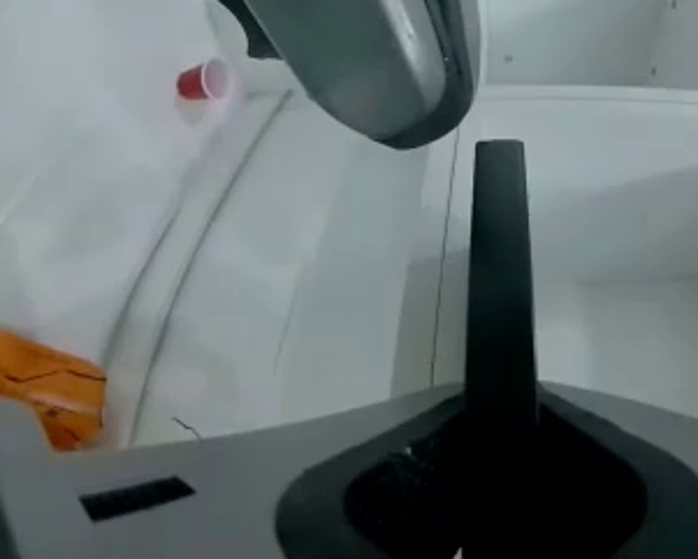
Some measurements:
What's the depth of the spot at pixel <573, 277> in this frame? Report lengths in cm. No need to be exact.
Looks like 34 cm.
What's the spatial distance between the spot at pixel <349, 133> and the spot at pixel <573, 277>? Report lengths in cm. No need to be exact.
That's roughly 47 cm.
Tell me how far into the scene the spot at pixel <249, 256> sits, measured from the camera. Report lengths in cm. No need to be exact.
Depth: 57 cm.
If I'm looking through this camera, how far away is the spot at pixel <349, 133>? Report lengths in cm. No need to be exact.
Close to 63 cm.
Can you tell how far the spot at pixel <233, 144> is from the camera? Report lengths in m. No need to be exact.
About 0.71 m from the camera.
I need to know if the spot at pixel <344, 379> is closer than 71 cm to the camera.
yes
